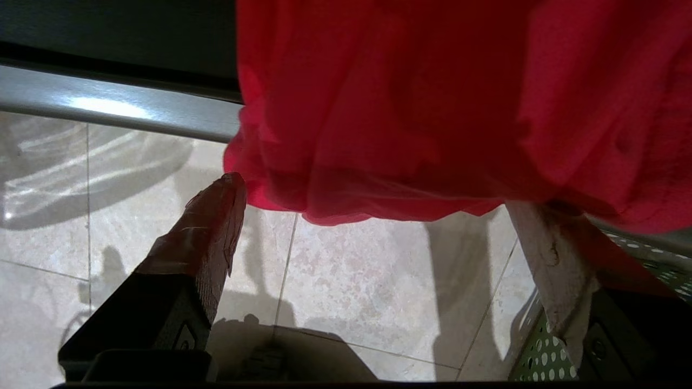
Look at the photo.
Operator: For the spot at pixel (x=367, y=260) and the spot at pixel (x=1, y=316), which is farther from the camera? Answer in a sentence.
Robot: The spot at pixel (x=1, y=316) is the farther one.
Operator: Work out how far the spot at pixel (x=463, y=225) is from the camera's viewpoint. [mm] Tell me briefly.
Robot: 530 millimeters or so.
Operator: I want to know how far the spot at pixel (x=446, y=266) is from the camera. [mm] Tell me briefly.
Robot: Estimated at 554 millimeters.
